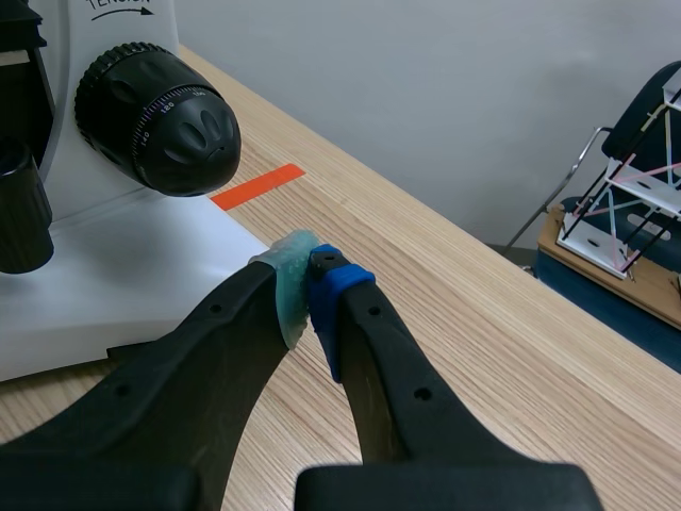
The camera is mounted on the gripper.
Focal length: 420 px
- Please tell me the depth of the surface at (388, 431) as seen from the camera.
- 0.065 metres
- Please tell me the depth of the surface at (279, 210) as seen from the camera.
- 0.353 metres
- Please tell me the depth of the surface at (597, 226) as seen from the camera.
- 1.000 metres
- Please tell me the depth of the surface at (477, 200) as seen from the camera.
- 1.295 metres
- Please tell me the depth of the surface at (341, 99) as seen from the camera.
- 1.039 metres
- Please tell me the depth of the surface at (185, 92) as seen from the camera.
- 0.160 metres
